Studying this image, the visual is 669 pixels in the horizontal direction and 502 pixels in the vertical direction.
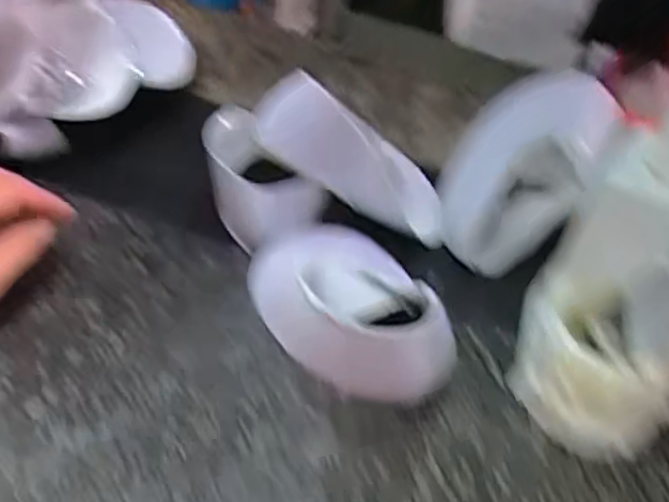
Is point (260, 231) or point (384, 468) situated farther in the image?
point (260, 231)

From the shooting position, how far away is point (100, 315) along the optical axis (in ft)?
1.404

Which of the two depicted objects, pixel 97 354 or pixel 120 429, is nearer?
pixel 120 429

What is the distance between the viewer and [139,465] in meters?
0.352

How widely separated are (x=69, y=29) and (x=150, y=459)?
34.5cm

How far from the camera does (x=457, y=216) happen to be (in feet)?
1.679

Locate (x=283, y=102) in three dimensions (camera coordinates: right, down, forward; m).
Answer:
(-0.036, -0.107, 0.463)

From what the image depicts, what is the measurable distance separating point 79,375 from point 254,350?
0.352 feet

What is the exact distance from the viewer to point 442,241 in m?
0.518

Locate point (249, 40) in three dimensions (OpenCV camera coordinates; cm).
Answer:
(-8.0, -19.8, 60.5)

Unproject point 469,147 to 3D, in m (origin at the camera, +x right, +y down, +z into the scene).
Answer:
(0.104, -0.079, 0.496)

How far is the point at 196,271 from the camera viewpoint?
0.467m

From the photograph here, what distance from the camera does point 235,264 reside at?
0.474 m

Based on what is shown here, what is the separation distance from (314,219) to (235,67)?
22.4cm

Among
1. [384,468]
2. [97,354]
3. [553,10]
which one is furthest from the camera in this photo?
[553,10]

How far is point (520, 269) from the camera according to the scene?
20.28 inches

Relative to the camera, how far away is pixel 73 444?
0.358m

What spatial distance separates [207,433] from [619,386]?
0.235m

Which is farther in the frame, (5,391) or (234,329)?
(234,329)

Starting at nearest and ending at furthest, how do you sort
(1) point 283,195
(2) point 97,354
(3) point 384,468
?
(3) point 384,468
(2) point 97,354
(1) point 283,195

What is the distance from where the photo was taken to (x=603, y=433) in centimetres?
37.4

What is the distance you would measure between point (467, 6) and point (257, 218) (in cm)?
147.6

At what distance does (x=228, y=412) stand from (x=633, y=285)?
24.8 centimetres
